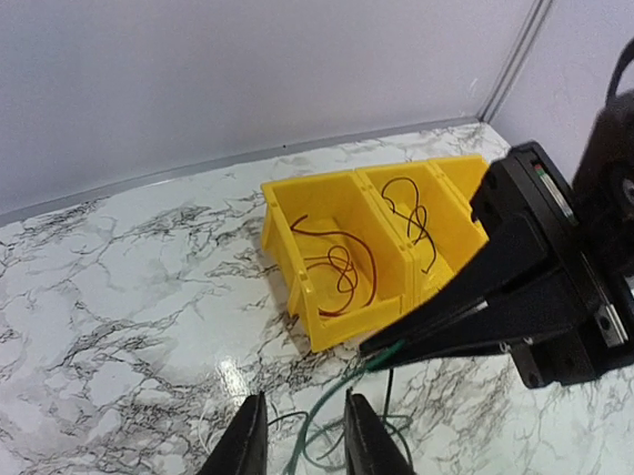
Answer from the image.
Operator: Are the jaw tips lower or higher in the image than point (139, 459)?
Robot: Higher.
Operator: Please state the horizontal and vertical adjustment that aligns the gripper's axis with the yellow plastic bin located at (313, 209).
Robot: Right: 0.012 metres; down: 0.095 metres.
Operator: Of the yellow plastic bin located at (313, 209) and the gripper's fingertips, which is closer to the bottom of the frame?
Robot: The gripper's fingertips.
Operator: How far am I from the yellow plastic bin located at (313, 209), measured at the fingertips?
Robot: 0.368 metres.
